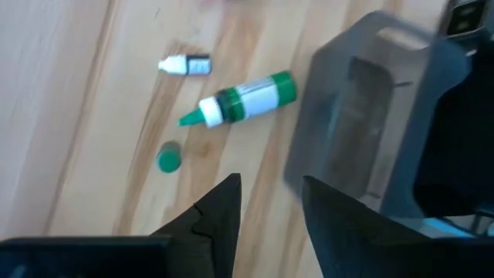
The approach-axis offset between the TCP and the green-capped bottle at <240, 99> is fourteen centimetres.
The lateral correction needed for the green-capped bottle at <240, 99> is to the left.
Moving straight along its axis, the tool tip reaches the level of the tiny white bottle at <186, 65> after fifteen centimetres.
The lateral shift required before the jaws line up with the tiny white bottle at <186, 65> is seven centimetres left.
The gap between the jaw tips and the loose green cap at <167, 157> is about thirteen centimetres.
